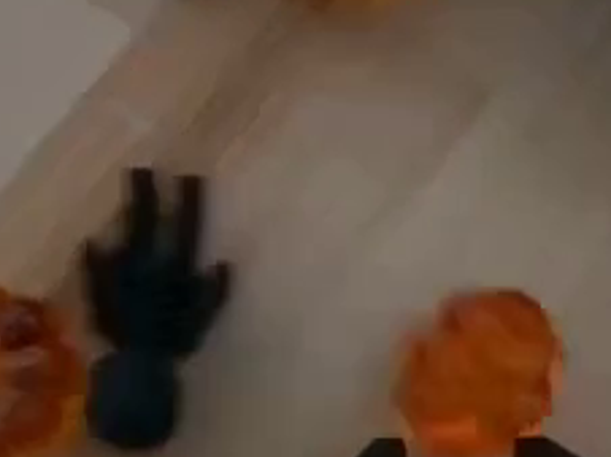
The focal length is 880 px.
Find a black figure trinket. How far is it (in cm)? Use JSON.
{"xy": [150, 333], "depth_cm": 11.0}
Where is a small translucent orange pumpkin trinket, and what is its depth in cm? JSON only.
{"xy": [477, 369], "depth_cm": 11.4}
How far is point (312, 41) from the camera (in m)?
0.13
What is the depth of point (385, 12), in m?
0.13
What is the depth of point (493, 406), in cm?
11.4
